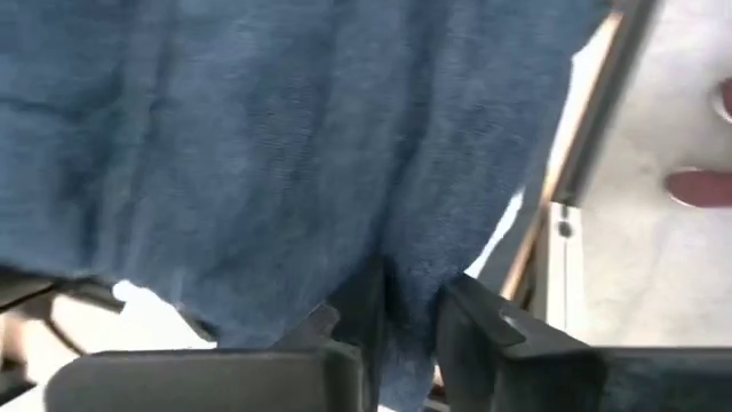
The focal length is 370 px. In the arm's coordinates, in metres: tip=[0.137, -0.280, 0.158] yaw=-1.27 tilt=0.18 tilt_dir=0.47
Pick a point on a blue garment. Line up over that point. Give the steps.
Blue garment: pixel (394, 285)
Spot straight below the gripper: (403, 273)
Error right in the image ≈ -0.003 m
Error up in the image ≈ 0.001 m
Image right, in the arm's axes = (cos(yaw), sin(yaw)) = (cos(-1.27), sin(-1.27)) = (0.296, -0.955)
Image up, in the arm's axes = (-sin(yaw), cos(yaw)) = (0.955, 0.296)
Move = error right × image right + error up × image up = -0.003 × (0.296, -0.955) + 0.001 × (0.955, 0.296) = (0.000, 0.003) m
New position = tip + move = (0.137, -0.280) + (0.000, 0.003) = (0.137, -0.277) m
Distance to move = √(0.000² + 0.003²) = 0.003 m
Lined up before the move (within 0.02 m)? 0.003 < 0.02, so yes
